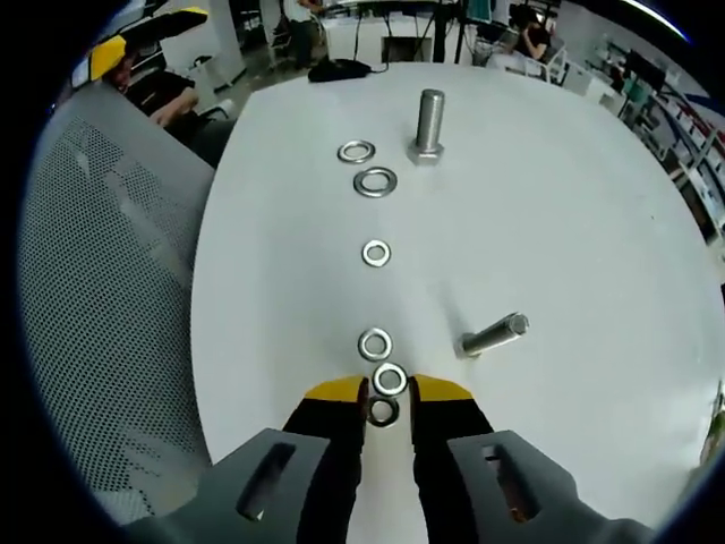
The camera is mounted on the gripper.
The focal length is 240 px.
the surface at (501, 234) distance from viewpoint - 164 mm
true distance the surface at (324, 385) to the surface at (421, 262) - 99 mm
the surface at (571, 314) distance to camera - 133 mm
